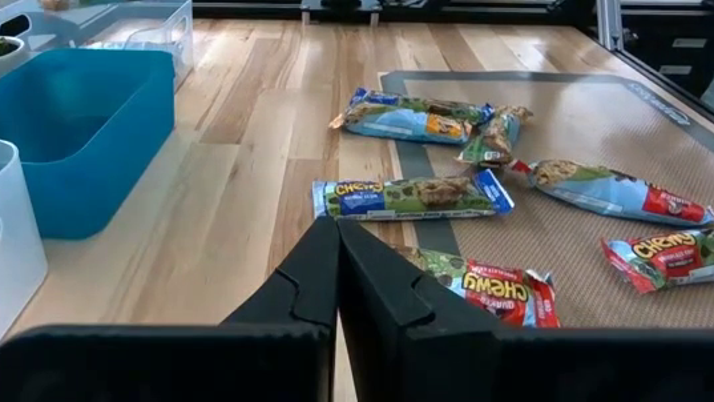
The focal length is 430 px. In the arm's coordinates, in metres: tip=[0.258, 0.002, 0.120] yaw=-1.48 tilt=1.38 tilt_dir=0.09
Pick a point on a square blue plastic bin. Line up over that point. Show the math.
Square blue plastic bin: pixel (81, 107)
Going straight down, the gripper lands: below the picture
Gap right in the picture ~ -0.231 m
Gap up in the picture ~ 0.311 m
Picture right, in the arm's axes = (cos(yaw), sin(yaw)) = (cos(-1.48), sin(-1.48)) = (0.091, -0.996)
Picture up, in the arm's axes = (-sin(yaw), cos(yaw)) = (0.996, 0.091)
Move = gap right * picture right + gap up * picture up = -0.231 * (0.091, -0.996) + 0.311 * (0.996, 0.091) = (0.289, 0.258) m
New position = tip + move = (0.258, 0.002) + (0.289, 0.258) = (0.547, 0.260) m
Length of the move = sqrt(0.289**2 + 0.258**2) = 0.387 m
Lined up to begin with (within 0.02 m)? 0.387 >= 0.02, so no
